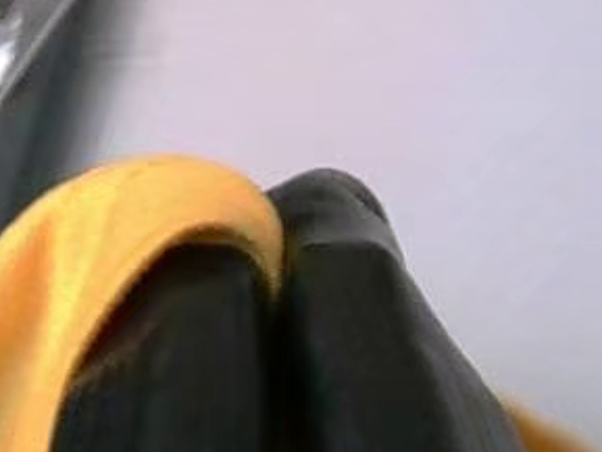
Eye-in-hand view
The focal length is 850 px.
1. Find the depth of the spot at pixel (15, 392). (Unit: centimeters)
I'd estimate 7.8 centimeters.
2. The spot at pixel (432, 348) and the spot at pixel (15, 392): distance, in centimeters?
Roughly 3.8 centimeters in a straight line.
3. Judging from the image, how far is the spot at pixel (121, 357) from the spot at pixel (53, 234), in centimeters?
Somewhere around 2.4 centimeters.
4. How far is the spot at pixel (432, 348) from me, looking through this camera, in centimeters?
Roughly 6.7 centimeters.
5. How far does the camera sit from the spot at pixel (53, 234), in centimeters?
Looks like 8.1 centimeters.
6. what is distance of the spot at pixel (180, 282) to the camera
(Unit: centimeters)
I'd estimate 6.6 centimeters.
